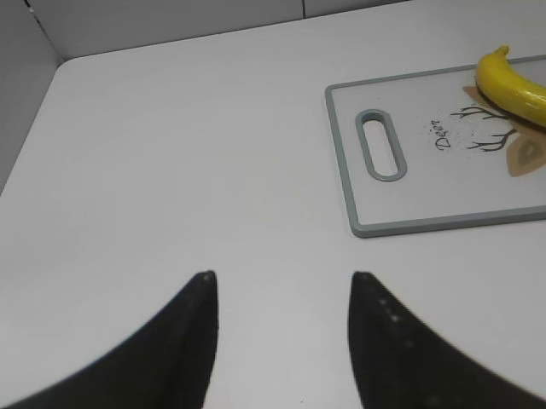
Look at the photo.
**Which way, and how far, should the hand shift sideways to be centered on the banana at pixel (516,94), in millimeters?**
Just about 239 millimeters right.

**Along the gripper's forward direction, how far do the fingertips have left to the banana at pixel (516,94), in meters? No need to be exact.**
0.33 meters along the approach axis.

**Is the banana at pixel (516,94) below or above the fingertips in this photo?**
In the photo, the banana at pixel (516,94) is above the fingertips.

